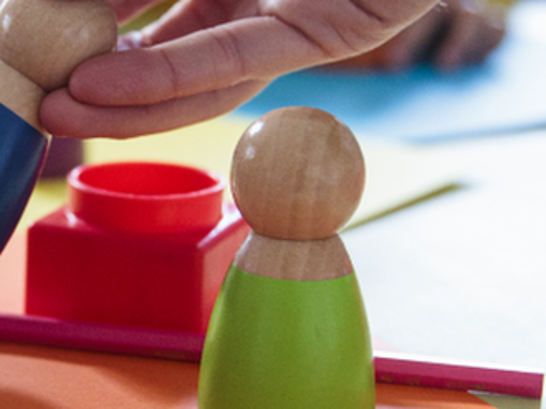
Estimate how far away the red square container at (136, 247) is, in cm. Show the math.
Edge pixels: (27, 235), (248, 235)
Physical size ≈ 9.2 cm
Size in pixels = 248 - 27 = 221 px
Focal length ≈ 1220 px
Distance from the camera = focal length · physical size / size in pixels = 1220 · 9.2 / 221 = 50.8 cm
